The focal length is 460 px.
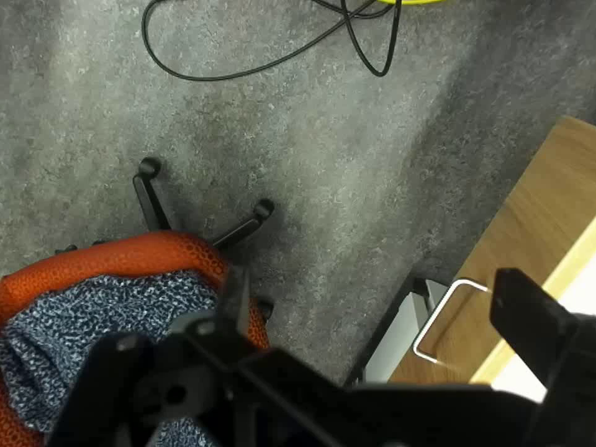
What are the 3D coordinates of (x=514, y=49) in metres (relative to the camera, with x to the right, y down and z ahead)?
(0.496, -0.399, 1.070)

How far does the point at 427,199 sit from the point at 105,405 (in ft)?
3.991

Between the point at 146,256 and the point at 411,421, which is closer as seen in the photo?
the point at 411,421

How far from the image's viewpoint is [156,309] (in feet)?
2.666

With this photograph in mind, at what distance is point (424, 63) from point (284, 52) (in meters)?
0.343

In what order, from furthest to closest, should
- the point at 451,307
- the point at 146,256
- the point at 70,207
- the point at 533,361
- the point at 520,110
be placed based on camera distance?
the point at 70,207 > the point at 520,110 > the point at 146,256 > the point at 451,307 > the point at 533,361

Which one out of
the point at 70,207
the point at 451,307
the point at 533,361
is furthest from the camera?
the point at 70,207

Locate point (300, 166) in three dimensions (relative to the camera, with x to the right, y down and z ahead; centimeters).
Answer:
(0.5, -15.9, 126.1)

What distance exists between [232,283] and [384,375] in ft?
3.643

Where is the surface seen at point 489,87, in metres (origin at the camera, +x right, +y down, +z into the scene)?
(0.456, -0.326, 1.108)

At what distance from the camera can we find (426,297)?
1.233 metres

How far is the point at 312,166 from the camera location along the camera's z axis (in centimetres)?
125.5

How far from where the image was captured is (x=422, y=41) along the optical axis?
1.092 meters

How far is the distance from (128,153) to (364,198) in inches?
27.49

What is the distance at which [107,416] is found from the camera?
0.274 feet

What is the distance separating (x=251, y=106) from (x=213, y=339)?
1164 mm

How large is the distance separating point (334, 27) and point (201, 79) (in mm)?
371

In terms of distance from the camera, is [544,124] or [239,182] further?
[239,182]

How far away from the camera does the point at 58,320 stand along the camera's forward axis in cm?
83.6

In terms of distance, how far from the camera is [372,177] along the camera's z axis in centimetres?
123.8

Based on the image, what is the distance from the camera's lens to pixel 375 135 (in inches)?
47.03

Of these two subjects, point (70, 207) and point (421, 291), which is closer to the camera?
point (421, 291)

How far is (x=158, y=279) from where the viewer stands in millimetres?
817
